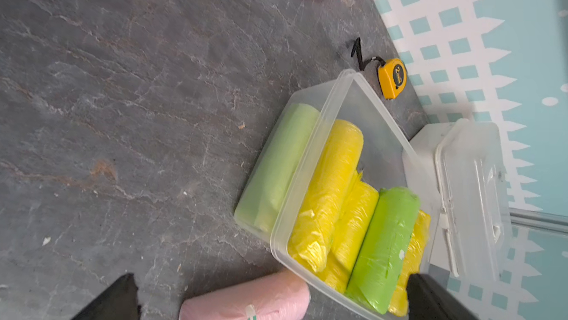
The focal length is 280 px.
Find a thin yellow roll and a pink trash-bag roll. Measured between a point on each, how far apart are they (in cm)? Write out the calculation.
Thin yellow roll: at (334, 175), depth ≈ 27.5 cm
Pink trash-bag roll: at (227, 318), depth ≈ 25.3 cm
Gap in the image plane ≈ 15.4 cm
Depth gap = 27.5 - 25.3 = 2.2 cm
Total distance = √(gap in the image plane² + depth gap²) = √(15.4² + 2.2²) = 15.6 cm
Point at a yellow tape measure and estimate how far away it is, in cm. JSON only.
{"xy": [390, 69], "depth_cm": 47.9}
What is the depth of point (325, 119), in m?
0.266
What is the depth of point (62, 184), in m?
0.213
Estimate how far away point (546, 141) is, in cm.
57.8
